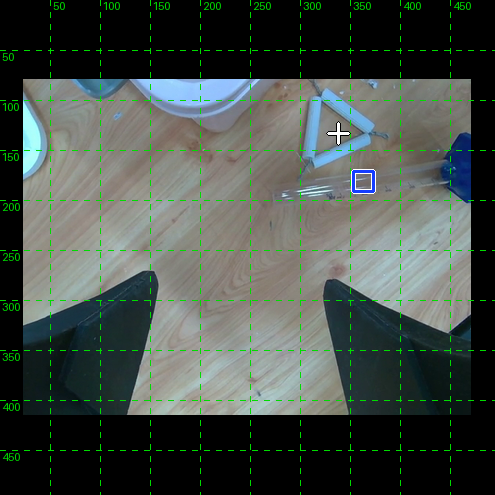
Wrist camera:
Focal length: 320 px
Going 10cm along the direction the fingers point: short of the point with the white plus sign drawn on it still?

Yes.

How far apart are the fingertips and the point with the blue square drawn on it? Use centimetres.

19.4cm.

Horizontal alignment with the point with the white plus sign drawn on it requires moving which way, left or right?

Right.

